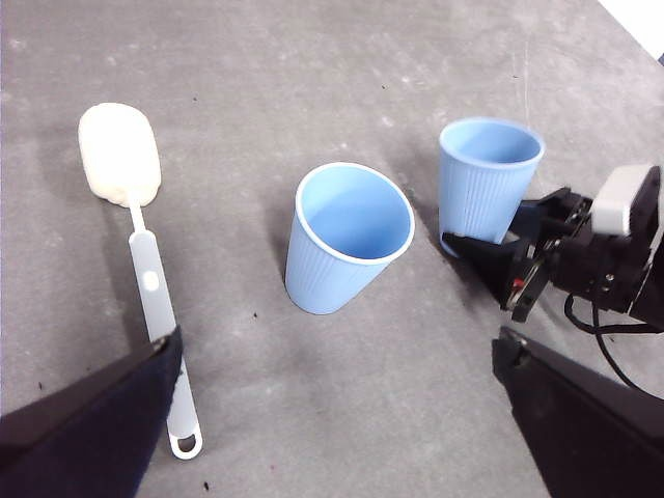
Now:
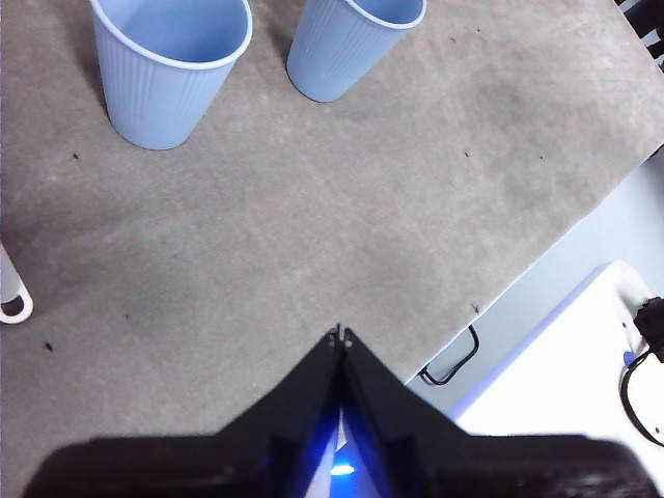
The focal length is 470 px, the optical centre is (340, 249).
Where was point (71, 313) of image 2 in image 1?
[228, 457]
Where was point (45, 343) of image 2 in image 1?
[204, 482]
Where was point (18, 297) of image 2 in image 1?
[192, 435]
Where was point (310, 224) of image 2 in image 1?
[444, 397]
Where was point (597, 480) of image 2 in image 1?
on the gripper
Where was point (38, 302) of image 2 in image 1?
[206, 442]
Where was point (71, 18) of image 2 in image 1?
[269, 205]
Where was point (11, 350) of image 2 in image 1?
[178, 484]
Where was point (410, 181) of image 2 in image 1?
hidden
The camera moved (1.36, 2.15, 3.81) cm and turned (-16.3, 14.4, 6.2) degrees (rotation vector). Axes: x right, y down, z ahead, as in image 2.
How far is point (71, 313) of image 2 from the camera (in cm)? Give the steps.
In image 1: (228, 457)
Lens distortion: small
With the camera's turn undone = (228, 457) rotated by (16.3, -14.4, -6.2) degrees = (125, 339)
Shift in x = 125 - 71 = 54 px
Pixels from centre = 125 - 340 = -215 px
Depth = (focal length × move right - pixels from centre × move ahead) / shift = (470 × 1.36 - (-215) × 3.81) / 54 = (639.2 - (-819.15)) / 54 = 1458.35 / 54 = 27.0 cm
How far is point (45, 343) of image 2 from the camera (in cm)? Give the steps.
In image 1: (204, 482)
Lens distortion: small
With the camera's turn undone = (204, 482) rotated by (16.3, -14.4, -6.2) degrees = (105, 366)
Shift in x = 105 - 45 = 60 px
Pixels from centre = 105 - 340 = -235 px
Depth = (focal length × move right - pixels from centre × move ahead) / shift = (470 × 1.36 - (-235) × 3.81) / 60 = (639.2 - (-895.35)) / 60 = 1534.55 / 60 = 25.6 cm
